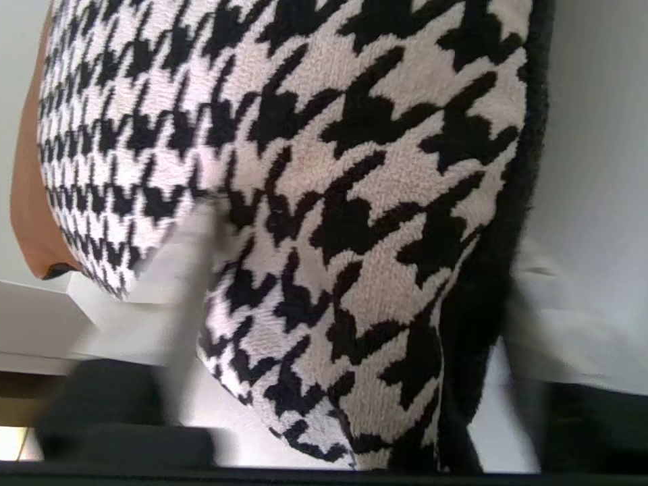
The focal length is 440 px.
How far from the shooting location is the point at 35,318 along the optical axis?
53.6 cm

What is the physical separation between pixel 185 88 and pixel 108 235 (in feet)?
0.273

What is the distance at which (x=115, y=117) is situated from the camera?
0.159 m

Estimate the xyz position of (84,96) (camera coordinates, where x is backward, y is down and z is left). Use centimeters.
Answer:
(-17.5, -6.1, 10.0)

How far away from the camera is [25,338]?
531 mm

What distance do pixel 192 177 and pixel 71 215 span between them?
0.357ft

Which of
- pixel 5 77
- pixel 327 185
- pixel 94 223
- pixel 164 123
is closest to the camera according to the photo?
pixel 327 185

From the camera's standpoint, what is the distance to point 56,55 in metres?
0.199

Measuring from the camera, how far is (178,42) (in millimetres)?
127

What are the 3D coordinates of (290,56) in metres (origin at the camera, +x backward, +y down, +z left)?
(-0.097, -0.042, 0.008)

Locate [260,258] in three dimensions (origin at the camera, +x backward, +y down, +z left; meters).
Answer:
(-0.124, 0.005, 0.018)

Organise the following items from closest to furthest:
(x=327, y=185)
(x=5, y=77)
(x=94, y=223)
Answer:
(x=327, y=185) < (x=94, y=223) < (x=5, y=77)

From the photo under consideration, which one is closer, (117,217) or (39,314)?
(117,217)

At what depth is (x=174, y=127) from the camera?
5.30 inches

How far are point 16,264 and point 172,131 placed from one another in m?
0.493

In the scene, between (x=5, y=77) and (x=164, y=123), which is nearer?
(x=164, y=123)

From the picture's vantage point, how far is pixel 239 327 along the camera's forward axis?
0.133 m

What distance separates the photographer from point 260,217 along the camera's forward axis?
0.120 meters

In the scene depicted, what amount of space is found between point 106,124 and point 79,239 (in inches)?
2.74

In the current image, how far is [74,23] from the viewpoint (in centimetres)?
17.5

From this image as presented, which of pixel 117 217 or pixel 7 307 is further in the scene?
pixel 7 307

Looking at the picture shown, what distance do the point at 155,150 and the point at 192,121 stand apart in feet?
0.085

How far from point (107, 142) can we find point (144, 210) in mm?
34
